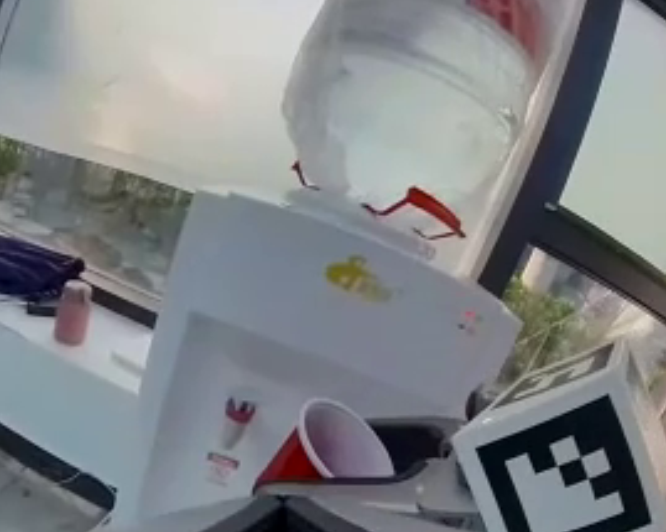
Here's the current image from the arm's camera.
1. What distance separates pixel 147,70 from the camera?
35.8 inches.
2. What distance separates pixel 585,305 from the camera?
38.6 inches.
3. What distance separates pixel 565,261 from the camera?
35.6 inches.
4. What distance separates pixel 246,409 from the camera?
11.3 inches.
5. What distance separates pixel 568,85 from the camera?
31.5 inches.
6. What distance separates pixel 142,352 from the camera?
31.6 inches.
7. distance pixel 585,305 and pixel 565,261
7.5 inches.
